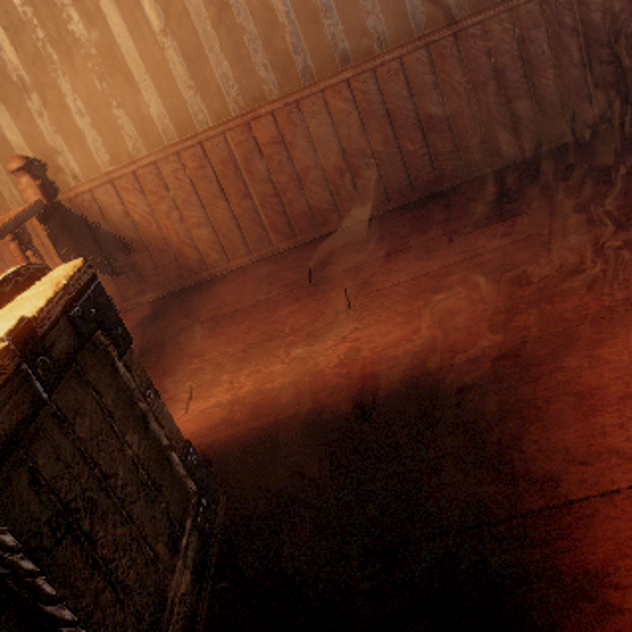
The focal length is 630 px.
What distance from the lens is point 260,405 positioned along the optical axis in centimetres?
246

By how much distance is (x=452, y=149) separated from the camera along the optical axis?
381 cm

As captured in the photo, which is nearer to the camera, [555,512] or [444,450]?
[555,512]

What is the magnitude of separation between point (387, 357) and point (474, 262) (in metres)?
0.73

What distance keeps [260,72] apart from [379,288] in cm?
156

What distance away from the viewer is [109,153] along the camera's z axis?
382cm

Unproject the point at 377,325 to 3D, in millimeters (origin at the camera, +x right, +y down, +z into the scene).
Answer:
(251, 44, 2680)

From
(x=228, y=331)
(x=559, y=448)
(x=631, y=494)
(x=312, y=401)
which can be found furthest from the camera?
(x=228, y=331)

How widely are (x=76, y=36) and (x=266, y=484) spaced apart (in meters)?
2.88

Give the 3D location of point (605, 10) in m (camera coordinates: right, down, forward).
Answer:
(1.53, -1.62, 3.51)

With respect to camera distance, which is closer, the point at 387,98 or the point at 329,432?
the point at 329,432

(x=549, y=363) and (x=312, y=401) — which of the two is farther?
(x=312, y=401)

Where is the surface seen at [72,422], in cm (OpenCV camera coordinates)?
(-55, 24, 138)

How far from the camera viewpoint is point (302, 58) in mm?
3617

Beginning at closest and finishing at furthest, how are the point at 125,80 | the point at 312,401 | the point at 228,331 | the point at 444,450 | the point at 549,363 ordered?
1. the point at 444,450
2. the point at 549,363
3. the point at 312,401
4. the point at 228,331
5. the point at 125,80

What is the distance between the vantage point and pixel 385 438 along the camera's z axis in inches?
78.7

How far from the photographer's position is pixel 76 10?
11.4 ft

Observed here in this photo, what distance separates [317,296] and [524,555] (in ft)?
6.27

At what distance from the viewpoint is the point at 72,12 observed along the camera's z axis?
349 cm

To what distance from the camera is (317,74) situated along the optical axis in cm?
366

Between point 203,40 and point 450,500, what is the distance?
9.68ft

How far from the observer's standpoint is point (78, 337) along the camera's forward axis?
1480 millimetres

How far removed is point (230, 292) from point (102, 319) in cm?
215
